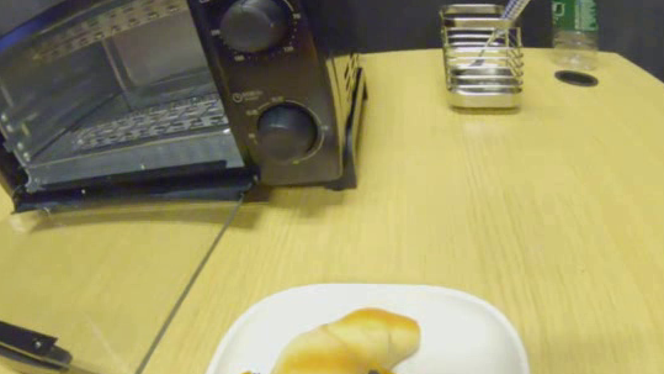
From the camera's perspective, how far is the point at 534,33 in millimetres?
585

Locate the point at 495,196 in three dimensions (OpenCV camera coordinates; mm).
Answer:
(105, 5, 239)

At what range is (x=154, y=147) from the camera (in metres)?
0.279

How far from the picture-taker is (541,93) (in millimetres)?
367

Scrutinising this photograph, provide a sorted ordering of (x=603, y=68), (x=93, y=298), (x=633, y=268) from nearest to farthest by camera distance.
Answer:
(x=633, y=268) → (x=93, y=298) → (x=603, y=68)

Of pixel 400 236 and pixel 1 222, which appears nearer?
pixel 400 236

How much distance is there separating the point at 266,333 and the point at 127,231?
175 mm

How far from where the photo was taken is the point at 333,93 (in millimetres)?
228

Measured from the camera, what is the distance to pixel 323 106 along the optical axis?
0.756ft

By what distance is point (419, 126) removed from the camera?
0.338m

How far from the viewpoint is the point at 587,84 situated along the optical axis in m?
0.370

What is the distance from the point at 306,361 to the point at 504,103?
0.315 metres

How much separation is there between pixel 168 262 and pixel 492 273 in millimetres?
196

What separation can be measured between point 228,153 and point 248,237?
0.226 feet

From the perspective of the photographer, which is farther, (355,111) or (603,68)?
(603,68)

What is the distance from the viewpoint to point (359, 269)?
20.6cm

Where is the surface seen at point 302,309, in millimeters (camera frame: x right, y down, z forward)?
(-14, 64, 177)
